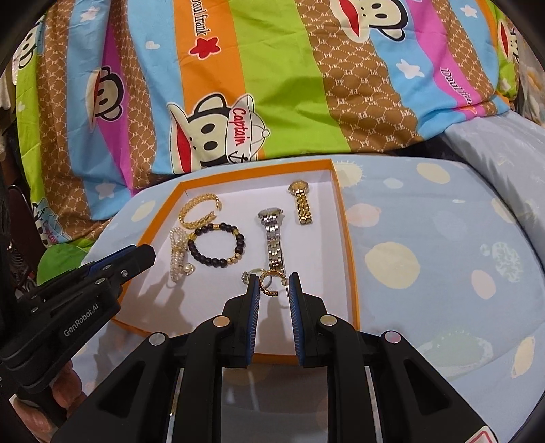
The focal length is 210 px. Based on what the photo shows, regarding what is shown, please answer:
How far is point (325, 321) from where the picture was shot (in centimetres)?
7.6

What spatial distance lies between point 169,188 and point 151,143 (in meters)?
0.192

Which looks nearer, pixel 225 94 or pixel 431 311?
pixel 431 311

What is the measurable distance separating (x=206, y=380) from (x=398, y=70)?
0.517 metres

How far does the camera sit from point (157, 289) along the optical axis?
0.188 meters

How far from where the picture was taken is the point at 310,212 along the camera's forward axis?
0.689 ft

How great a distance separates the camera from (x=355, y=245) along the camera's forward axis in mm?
174

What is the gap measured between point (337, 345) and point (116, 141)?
26.49 inches

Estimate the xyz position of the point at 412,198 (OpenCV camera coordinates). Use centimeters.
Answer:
(15.4, -3.4, 19.6)

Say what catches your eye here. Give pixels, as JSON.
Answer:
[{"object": "open gold hoop earring", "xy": [271, 284]}]

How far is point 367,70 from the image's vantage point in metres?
0.289

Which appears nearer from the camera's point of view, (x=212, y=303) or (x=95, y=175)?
(x=212, y=303)

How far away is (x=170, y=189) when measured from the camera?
339mm

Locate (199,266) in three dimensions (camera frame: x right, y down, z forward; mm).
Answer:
(-74, 37, 197)

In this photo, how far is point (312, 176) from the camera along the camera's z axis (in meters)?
0.247

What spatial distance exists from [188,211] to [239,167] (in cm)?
11.7

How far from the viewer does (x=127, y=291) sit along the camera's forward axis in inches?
7.40

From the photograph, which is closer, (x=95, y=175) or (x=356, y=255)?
(x=356, y=255)
